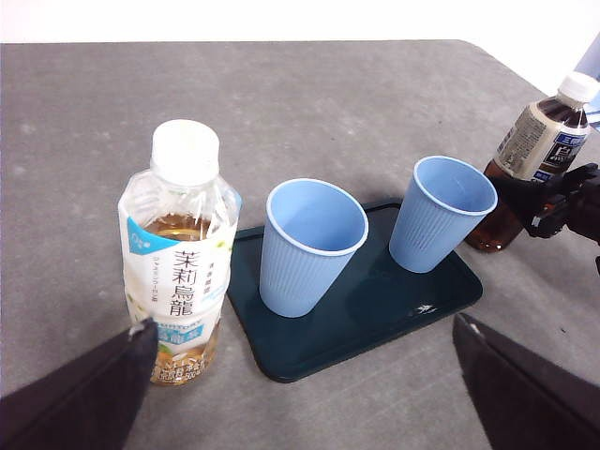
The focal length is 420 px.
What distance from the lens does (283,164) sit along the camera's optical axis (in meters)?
0.557

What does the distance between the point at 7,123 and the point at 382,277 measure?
0.454 metres

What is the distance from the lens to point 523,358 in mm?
92

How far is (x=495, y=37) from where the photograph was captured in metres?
1.164

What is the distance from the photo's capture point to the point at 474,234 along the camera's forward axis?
20.25 inches

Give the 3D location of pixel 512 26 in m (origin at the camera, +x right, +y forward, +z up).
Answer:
(0.559, 1.165, 0.542)

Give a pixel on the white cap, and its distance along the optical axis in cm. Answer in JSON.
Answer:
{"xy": [186, 151], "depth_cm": 19.8}

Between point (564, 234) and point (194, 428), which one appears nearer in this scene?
point (194, 428)

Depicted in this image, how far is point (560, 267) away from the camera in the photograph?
1.789ft

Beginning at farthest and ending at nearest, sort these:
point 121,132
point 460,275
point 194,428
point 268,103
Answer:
1. point 268,103
2. point 121,132
3. point 460,275
4. point 194,428

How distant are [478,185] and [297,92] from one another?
14.49 inches

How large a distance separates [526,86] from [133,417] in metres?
1.061

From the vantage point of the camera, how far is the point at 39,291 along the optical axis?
1.174 ft

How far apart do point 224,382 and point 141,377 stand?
0.816 ft

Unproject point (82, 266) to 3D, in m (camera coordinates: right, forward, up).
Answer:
(-0.201, 0.382, -0.037)

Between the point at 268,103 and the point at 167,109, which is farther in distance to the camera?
the point at 268,103

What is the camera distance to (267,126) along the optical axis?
0.608 m

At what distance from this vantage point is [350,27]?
885 mm
